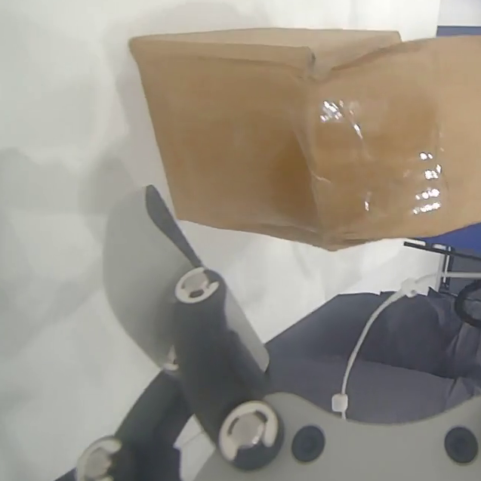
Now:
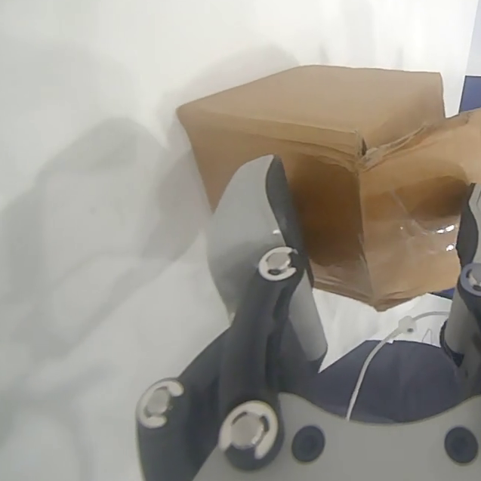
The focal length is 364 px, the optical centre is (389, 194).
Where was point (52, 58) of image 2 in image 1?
[20, 13]
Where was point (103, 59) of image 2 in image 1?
[67, 12]
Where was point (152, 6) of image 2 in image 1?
out of view
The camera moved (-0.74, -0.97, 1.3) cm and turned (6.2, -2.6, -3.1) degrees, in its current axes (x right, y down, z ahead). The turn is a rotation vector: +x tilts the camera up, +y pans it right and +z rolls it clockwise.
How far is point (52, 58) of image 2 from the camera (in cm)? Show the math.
Match in image 1: (20, 13)
Lens distortion: too large to triangulate
Depth ≈ 9.6 cm
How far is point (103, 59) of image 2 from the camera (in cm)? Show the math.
Match in image 1: (67, 12)
Lens distortion: too large to triangulate
Depth ≈ 10.8 cm
